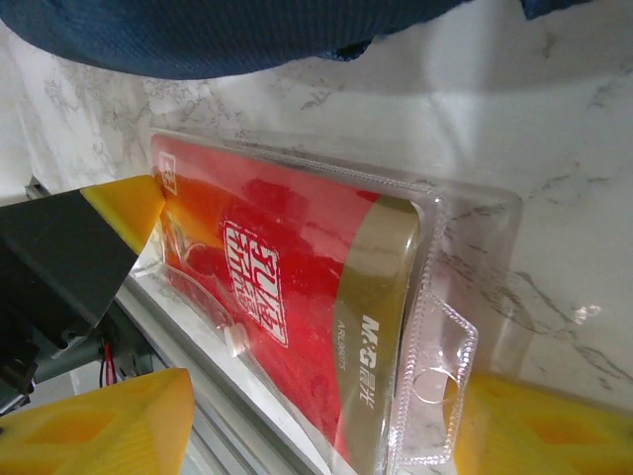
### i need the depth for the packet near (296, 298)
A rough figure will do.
The packet near (296, 298) sits 12 cm from the camera.

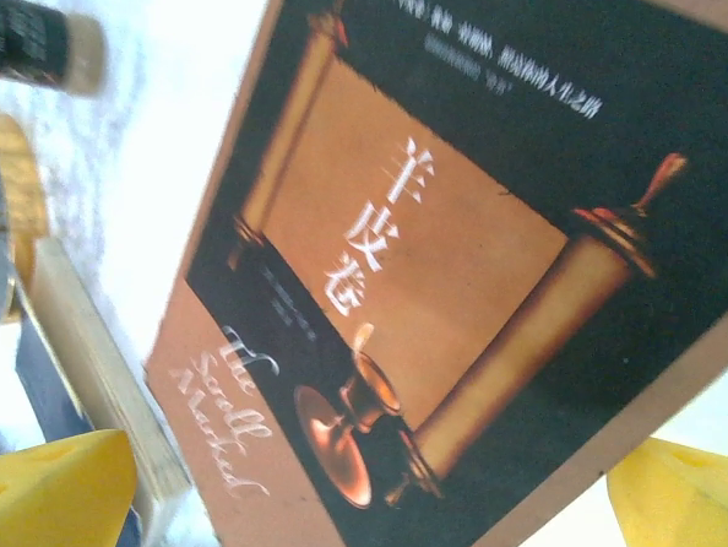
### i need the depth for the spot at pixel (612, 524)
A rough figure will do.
The spot at pixel (612, 524) sits 11 cm from the camera.

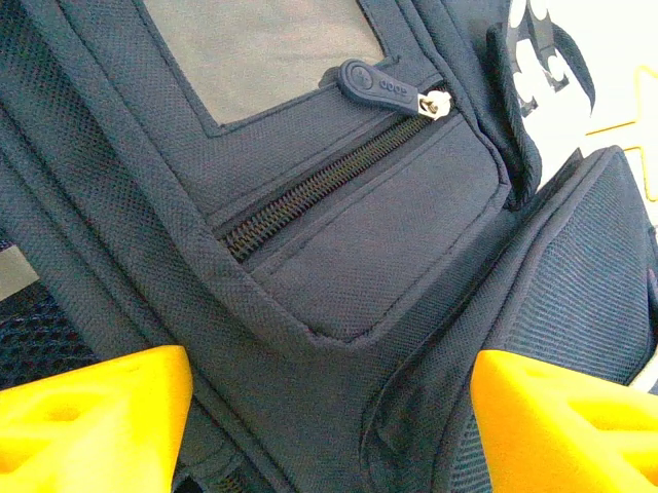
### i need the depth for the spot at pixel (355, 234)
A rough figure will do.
The spot at pixel (355, 234) sits 11 cm from the camera.

